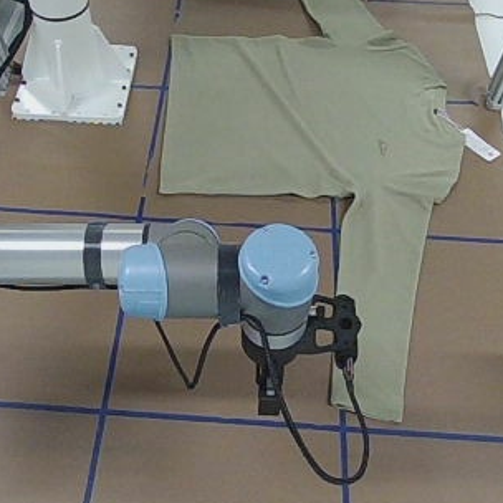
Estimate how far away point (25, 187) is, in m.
1.298
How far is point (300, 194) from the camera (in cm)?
128.7
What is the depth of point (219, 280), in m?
0.584
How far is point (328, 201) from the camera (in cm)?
127.6
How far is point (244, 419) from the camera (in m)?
1.008
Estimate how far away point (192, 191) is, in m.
1.287
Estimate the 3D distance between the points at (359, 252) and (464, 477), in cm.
44.0
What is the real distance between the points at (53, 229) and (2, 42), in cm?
85.7
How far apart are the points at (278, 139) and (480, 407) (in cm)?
68.4
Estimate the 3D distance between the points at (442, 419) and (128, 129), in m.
0.888
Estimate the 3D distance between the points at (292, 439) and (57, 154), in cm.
78.8
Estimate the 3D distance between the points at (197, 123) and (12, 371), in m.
0.676
